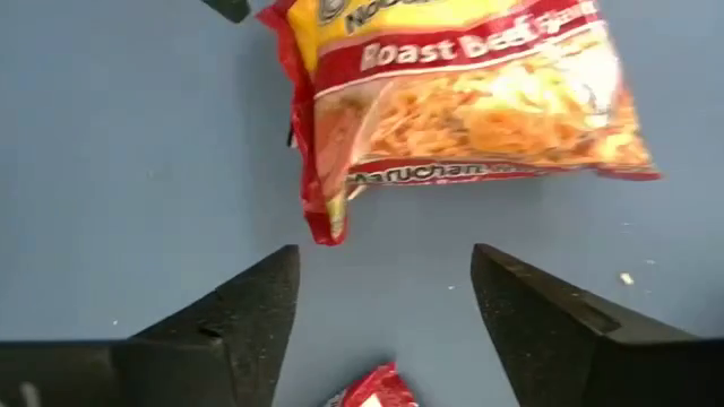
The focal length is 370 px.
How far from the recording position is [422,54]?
11.6 cm

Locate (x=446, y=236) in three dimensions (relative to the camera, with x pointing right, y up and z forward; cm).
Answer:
(4.0, -1.6, 16.6)

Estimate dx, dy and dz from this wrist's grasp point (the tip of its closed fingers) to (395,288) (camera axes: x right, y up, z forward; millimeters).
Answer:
(7, -22, 61)

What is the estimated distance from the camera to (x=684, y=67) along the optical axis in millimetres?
150

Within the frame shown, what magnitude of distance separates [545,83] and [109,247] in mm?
218

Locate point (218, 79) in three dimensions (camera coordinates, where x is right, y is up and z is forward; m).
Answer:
(-0.070, 0.062, 0.186)

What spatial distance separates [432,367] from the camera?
0.166 m

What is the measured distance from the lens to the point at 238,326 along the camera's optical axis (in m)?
0.062

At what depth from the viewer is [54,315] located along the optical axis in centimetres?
20.3

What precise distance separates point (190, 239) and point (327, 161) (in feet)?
0.338

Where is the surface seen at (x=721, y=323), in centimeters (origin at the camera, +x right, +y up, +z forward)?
(14.5, -4.9, 14.6)

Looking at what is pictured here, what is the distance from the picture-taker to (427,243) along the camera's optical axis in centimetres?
16.8

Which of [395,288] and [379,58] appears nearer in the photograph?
[379,58]

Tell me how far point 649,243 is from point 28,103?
1.053 feet

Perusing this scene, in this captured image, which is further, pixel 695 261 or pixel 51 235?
pixel 51 235

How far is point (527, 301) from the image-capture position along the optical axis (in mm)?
80

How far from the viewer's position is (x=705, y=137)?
14.8 cm

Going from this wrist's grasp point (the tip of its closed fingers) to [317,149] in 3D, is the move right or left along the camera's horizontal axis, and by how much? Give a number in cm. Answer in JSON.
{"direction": "left", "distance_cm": 2.5}

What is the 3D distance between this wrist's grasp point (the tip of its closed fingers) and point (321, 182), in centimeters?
3.9

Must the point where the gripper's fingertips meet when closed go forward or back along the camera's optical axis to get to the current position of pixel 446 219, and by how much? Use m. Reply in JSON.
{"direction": "forward", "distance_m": 0.057}

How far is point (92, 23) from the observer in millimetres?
200

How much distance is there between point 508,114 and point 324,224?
72mm

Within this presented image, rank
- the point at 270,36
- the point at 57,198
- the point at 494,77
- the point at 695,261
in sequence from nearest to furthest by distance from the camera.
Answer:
the point at 494,77, the point at 695,261, the point at 270,36, the point at 57,198

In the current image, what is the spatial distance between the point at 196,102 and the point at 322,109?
94 mm

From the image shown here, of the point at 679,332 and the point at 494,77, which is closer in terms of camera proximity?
the point at 679,332

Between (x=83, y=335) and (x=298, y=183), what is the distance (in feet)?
0.484

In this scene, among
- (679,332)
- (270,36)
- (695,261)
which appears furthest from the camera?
(270,36)
